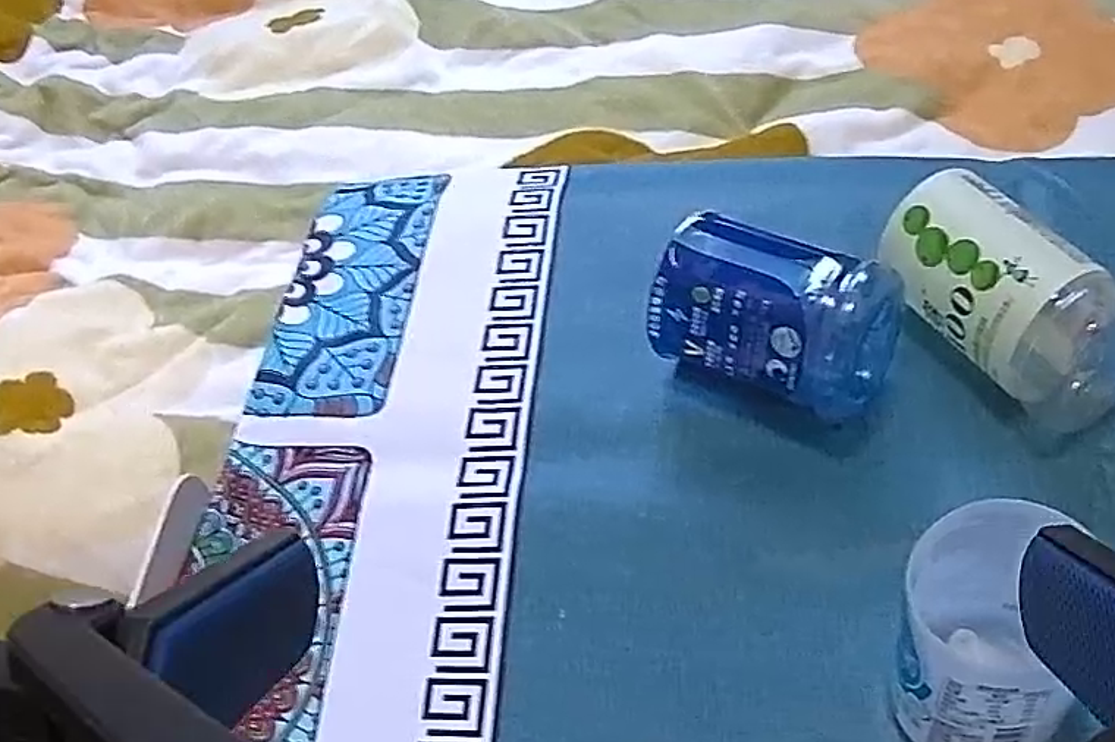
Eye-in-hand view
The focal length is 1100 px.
<question>After turning the picture upside down, would the white-and-blue cup at (970, 638) end up nearer the top edge than the blue cup at (779, 316)?</question>
<answer>yes</answer>
<question>Counting sideways only, which of the white-and-blue cup at (970, 638) or the blue cup at (779, 316) sits farther from the right side of the frame?</question>
<answer>the blue cup</answer>
<question>To shift the view from the white-and-blue cup at (970, 638) toward the blue cup at (779, 316), should the camera pan left or right?</question>
<answer>left</answer>
<question>If you slide a card upward over the picture from the bottom, which of the blue cup at (779, 316) or the white-and-blue cup at (970, 638) disappears later?</question>
<answer>the blue cup</answer>
